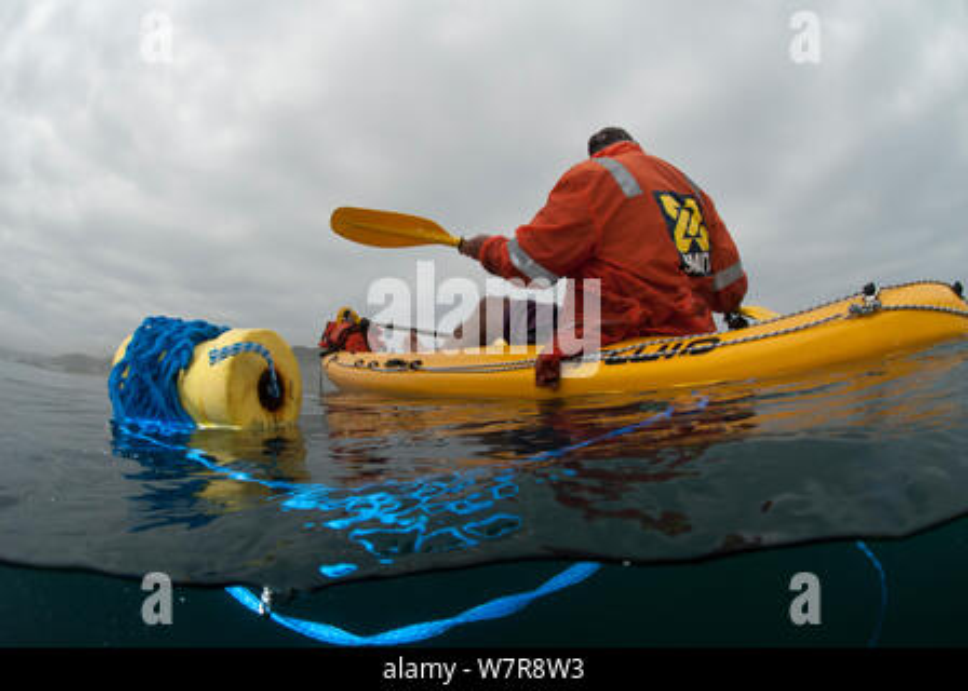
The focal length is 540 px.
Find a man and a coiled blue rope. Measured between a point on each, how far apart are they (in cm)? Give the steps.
Man: at (625, 247), depth ≈ 134.1 cm
Coiled blue rope: at (156, 372), depth ≈ 126.6 cm
Difference across the image ≈ 115.6 cm
Depth difference = 134.1 - 126.6 = 7.5 cm
Distance = √(difference across the image² + depth difference²) = √(115.6² + 7.5²) = 115.8 cm
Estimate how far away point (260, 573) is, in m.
0.61
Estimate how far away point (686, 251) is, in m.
1.39
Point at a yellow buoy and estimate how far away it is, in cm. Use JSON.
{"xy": [238, 383], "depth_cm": 119.8}
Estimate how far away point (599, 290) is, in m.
1.38
